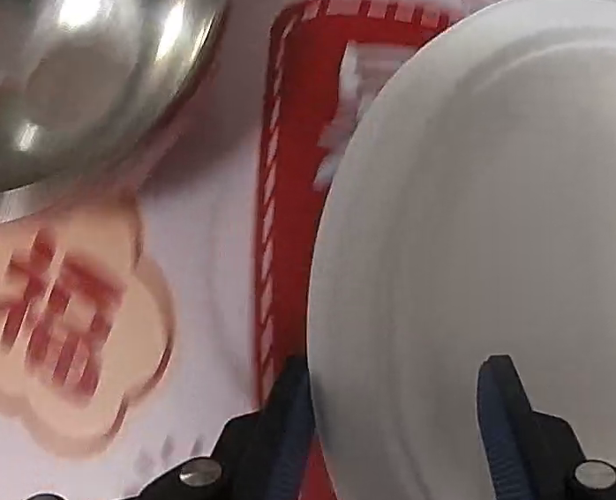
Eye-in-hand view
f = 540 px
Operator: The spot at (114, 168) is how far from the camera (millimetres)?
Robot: 124 millimetres
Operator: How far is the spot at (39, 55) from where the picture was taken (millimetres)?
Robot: 164 millimetres
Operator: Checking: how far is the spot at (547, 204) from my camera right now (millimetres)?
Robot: 149 millimetres
